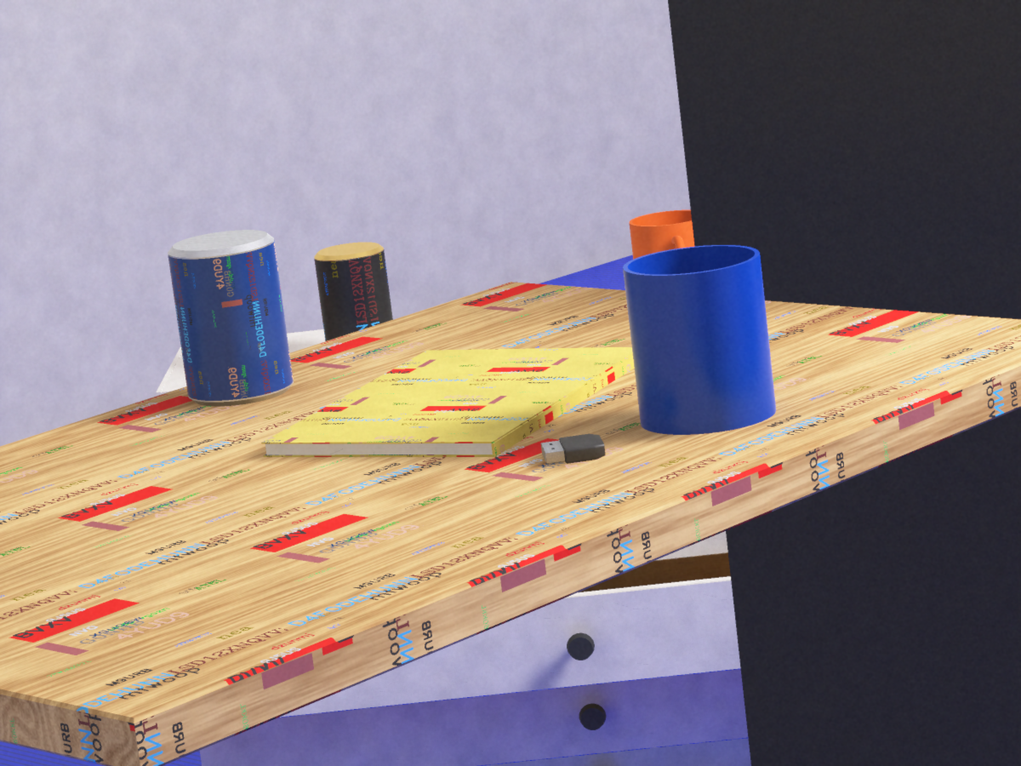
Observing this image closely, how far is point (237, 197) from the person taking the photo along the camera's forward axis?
6.102 m

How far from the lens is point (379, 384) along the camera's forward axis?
94.73 inches

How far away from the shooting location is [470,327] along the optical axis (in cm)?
260.0

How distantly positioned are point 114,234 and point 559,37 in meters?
1.080

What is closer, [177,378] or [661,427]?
[661,427]

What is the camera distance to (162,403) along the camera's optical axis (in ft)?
8.111

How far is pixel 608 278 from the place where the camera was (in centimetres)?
657.7

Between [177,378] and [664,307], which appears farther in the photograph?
[177,378]

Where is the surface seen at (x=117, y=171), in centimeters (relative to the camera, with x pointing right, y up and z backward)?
(-65.6, 35.3, -592.2)

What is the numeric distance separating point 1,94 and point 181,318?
3389 millimetres

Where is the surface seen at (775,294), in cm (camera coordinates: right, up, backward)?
(21.4, 7.1, -286.7)

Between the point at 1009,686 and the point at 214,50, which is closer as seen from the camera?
the point at 1009,686

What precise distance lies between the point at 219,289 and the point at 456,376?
0.173m

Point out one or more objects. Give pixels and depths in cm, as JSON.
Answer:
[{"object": "can", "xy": [231, 317], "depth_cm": 242.2}, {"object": "book", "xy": [454, 403], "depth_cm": 232.3}]

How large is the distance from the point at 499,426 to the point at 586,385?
110 millimetres

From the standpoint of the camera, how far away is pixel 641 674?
139.19 inches

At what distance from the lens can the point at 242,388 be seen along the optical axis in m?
2.433

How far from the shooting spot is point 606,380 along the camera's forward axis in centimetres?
236.4
